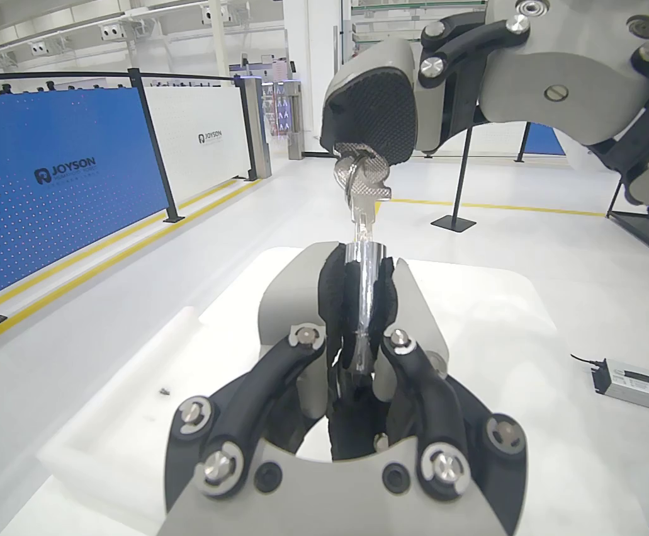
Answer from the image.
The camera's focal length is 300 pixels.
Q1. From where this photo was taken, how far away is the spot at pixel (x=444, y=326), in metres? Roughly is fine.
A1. around 0.48 m

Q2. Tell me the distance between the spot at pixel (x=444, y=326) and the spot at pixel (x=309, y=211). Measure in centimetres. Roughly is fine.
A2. around 245 cm

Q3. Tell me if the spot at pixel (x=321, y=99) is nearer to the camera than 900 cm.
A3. yes

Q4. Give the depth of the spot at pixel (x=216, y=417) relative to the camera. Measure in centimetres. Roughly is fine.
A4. around 7 cm

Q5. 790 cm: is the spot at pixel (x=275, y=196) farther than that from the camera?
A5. no

